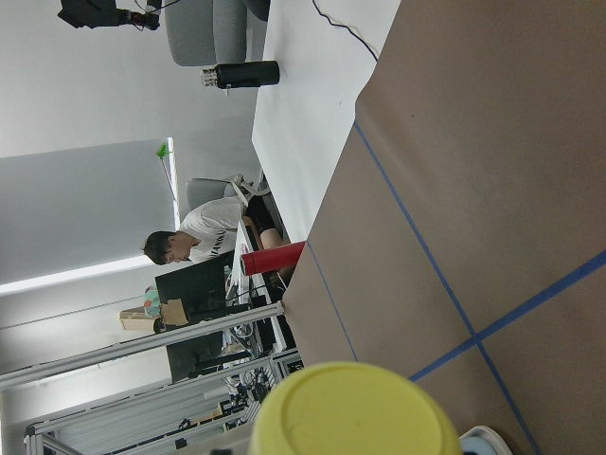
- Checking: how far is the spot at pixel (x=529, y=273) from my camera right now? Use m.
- It's 0.47 m away.
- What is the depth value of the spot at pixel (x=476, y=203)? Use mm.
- Estimated at 522 mm.
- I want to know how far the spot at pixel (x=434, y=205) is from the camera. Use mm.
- It's about 596 mm away.
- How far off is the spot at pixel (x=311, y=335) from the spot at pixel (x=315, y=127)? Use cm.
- Close to 56 cm.
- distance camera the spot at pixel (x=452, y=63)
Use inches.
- Close to 20 in.
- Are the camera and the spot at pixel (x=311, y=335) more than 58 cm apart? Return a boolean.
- True
